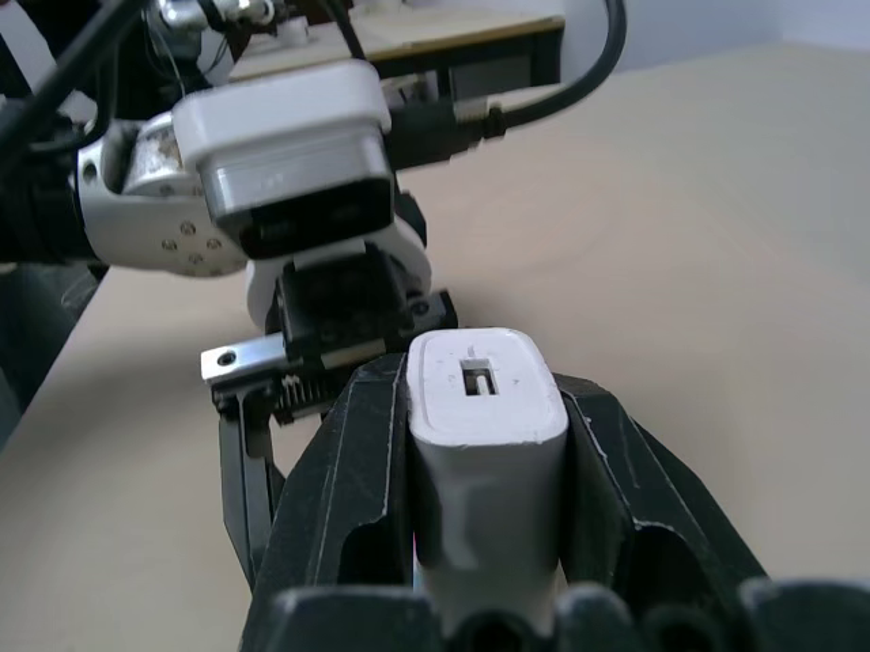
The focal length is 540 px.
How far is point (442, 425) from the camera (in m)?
0.071
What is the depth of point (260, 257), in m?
0.148
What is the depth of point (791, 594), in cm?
4.9
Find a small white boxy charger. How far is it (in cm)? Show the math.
Position in the image: (487, 410)
Endpoints: (418, 486), (560, 478)
Apparent span = √((560 - 418)² + (486 - 478)²) = 142 px
Physical span ≈ 1.9 cm
Depth = focal length × physical span / apparent span = 540 × 1.9 / 142 = 7.2 cm
